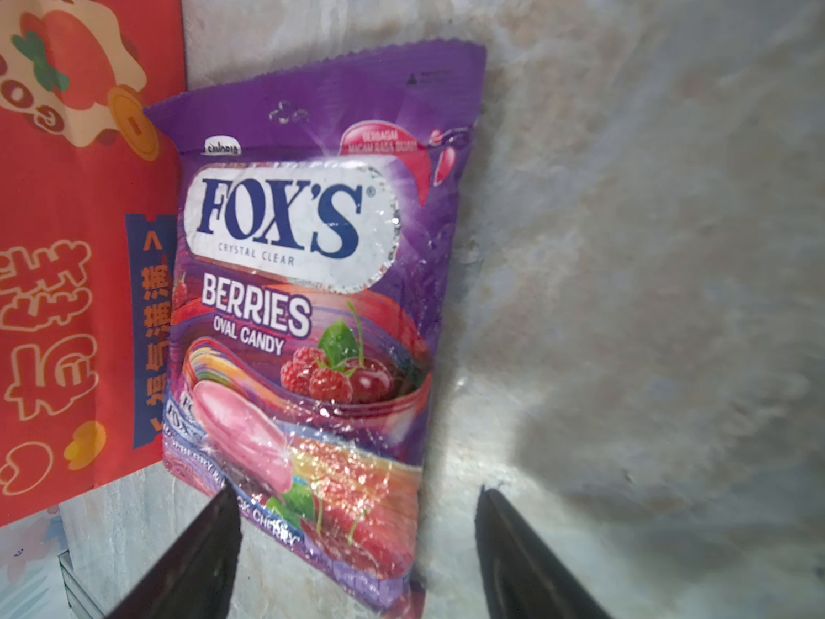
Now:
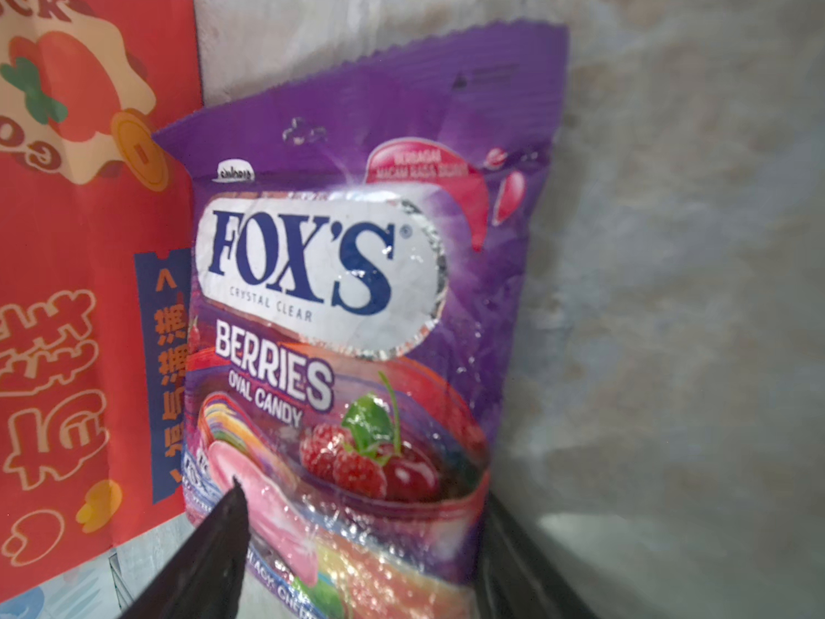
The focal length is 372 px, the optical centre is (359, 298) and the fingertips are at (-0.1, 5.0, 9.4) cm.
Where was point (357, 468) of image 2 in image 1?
[329, 380]
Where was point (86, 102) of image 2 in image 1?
[86, 75]
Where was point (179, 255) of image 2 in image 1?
[165, 220]
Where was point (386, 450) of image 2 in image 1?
[353, 364]
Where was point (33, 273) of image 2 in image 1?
[38, 221]
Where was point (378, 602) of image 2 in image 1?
[343, 489]
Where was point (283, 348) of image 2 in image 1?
[267, 290]
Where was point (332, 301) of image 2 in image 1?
[311, 248]
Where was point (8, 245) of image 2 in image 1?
[18, 194]
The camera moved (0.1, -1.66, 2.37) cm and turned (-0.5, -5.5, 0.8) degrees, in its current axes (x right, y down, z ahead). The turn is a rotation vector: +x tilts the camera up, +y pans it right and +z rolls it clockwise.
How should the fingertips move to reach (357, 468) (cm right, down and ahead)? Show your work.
Match in image 1: (329, 380)
Lens distortion: small
Without the rotation = (329, 380) rotated by (0.5, 5.5, -0.8) degrees = (366, 377)
Shift in y = 377 − 468 = -91 px
Pixels from centre = 377 − 298 = 79 px
Depth = (focal length × move down − pixels from centre × move ahead) ÷ shift = (372 × (-1.66) − 79 × 2.37) ÷ (-91) = (-617.52 − 187.23) ÷ (-91) = -804.75 ÷ (-91) = 8.8 cm
Right of the camera ≈ -0.1 cm
Down from the camera ≈ 3.8 cm
Offset = (right, down, depth) − fingertips = (-0.1, 3.8, 8.8) − (-0.1, 5.0, 9.4) = (0.0, -1.2, -0.6) cm
Is that point where the fingertips would close? maybe
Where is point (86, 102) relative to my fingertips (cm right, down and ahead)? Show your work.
Match in image 1: (86, 75)
Lens distortion: small
Without the rotation = (86, 75) rotated by (0.5, 5.5, -0.8) degrees = (133, 88)
Shift in x = 133 − 86 = 47 px
Pixels from centre = 133 − 359 = -226 px
Depth = (focal length × move right − pixels from centre × move ahead) ÷ shift = (372 × 0.1 − (-226) × 2.37) ÷ 47 = (37.2 − (-535.62)) ÷ 47 = 572.82 ÷ 47 = 12.2 cm
Right of the camera ≈ -8.9 cm
Down from the camera ≈ -6.1 cm
Offset = (right, down, depth) − fingertips = (-8.9, -6.1, 12.2) − (-0.1, 5.0, 9.4) = (-8.8, -11.1, 2.8) cm
Is that point where the fingertips would close? no
